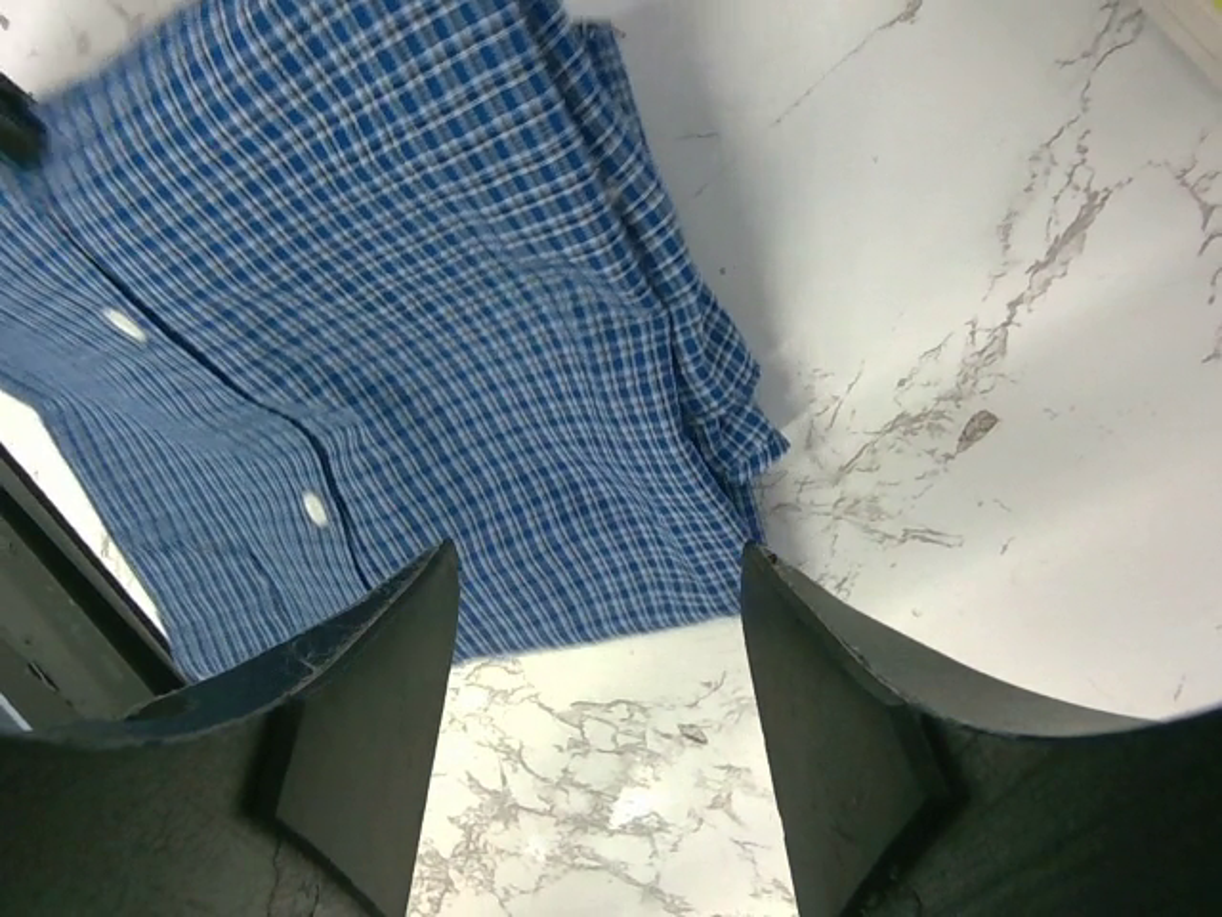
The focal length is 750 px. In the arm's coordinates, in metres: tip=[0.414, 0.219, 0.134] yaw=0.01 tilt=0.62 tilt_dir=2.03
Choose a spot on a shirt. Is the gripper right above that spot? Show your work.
Shirt: at (382, 287)
Going straight down, the gripper lands at: (688, 440)
Gap right in the picture ≈ -0.091 m
Gap up in the picture ≈ 0.047 m
Picture right, in the arm's axes = (cos(yaw), sin(yaw)) = (cos(0.01), sin(0.01)) = (1.000, 0.010)
Picture up, in the arm's axes = (-sin(yaw), cos(yaw)) = (-0.010, 1.000)
Move = gap right × picture right + gap up × picture up = -0.091 × (1.000, 0.010) + 0.047 × (-0.010, 1.000) = (-0.091, 0.046) m
New position = tip + move = (0.414, 0.219) + (-0.091, 0.046) = (0.323, 0.265) m
Distance to move = √((-0.091)² + 0.046²) = 0.102 m
Lined up (within 0.02 m)? 0.102 ≥ 0.02, so no
